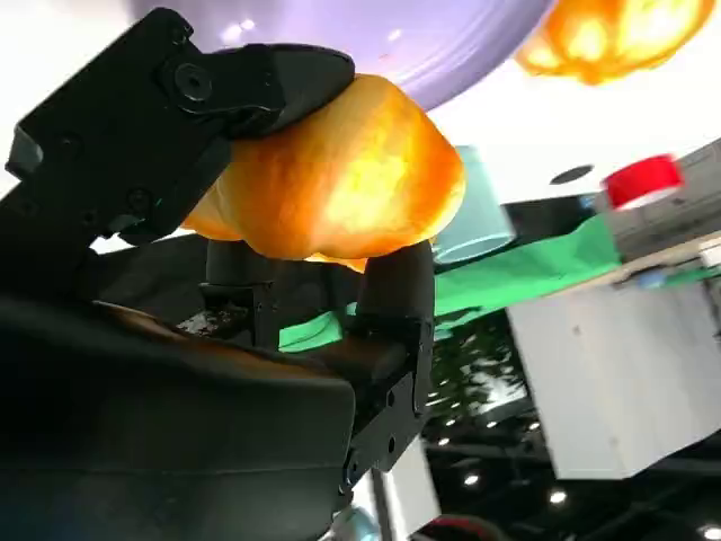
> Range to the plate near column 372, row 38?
The camera is 24.3 cm from the plate near column 372, row 38.
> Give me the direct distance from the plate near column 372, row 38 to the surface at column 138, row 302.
About 53.9 cm.
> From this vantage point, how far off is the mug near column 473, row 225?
39.5 cm from the camera.
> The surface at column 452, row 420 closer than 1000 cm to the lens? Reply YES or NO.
YES
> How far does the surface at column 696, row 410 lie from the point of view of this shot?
It's 248.9 cm away.
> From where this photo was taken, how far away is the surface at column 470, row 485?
I'd say 433.8 cm.
